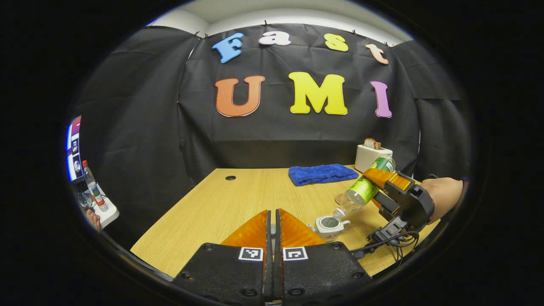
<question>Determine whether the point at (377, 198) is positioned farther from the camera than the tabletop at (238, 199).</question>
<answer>No.</answer>
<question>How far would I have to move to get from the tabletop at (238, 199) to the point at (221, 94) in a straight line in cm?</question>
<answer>64.2 cm.</answer>
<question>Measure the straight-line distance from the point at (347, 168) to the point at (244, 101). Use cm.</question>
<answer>65.7 cm.</answer>
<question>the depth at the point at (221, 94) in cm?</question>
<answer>66.9 cm.</answer>
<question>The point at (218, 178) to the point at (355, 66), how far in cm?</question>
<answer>109.7 cm.</answer>
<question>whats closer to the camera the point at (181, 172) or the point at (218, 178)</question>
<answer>The point at (218, 178).</answer>
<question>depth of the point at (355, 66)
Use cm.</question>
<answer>55.6 cm.</answer>
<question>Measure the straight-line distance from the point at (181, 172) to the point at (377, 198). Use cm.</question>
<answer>91.7 cm.</answer>
